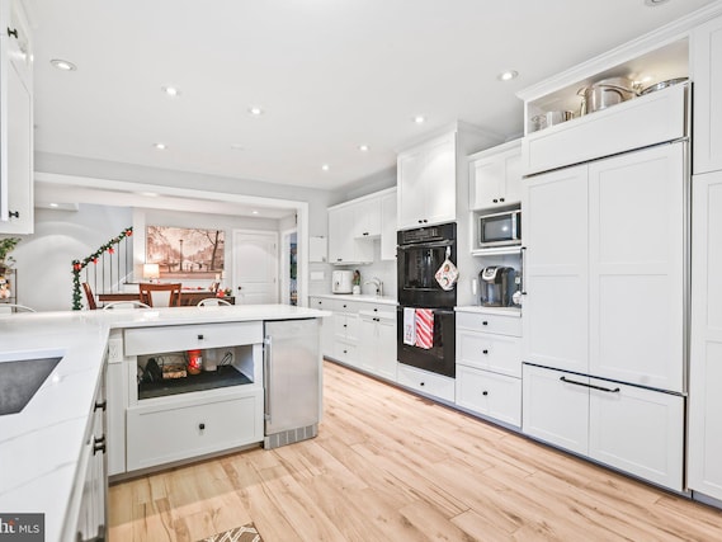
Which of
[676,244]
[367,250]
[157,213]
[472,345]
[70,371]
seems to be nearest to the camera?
[70,371]

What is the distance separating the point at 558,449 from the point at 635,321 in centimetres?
101

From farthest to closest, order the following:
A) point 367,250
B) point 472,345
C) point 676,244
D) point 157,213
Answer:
1. point 157,213
2. point 367,250
3. point 472,345
4. point 676,244

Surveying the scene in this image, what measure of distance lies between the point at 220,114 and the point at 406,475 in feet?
9.84

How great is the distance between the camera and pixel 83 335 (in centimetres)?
173

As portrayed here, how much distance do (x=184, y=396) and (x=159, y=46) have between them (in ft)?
6.74

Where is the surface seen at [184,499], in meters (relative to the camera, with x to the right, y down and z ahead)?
(-0.92, 1.19, 2.05)

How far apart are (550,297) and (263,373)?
1966 mm

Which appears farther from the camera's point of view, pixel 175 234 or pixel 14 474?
pixel 175 234

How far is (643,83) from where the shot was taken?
251 cm

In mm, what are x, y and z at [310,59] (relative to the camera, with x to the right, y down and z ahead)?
(-310, -1295, 2400)

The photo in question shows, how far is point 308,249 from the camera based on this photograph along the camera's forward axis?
18.1 ft

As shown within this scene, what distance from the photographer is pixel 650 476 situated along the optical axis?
6.91ft

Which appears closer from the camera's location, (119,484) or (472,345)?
(119,484)

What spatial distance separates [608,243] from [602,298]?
33cm

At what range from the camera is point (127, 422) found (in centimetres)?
220

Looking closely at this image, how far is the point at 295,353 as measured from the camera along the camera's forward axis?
2.67 meters

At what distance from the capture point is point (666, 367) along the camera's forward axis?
205 cm

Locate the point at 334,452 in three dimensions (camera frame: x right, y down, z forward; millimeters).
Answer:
(-174, 1188, 2569)

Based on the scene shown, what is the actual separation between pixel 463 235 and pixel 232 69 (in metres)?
2.18

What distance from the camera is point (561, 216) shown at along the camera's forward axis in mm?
2527

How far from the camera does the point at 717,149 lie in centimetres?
188
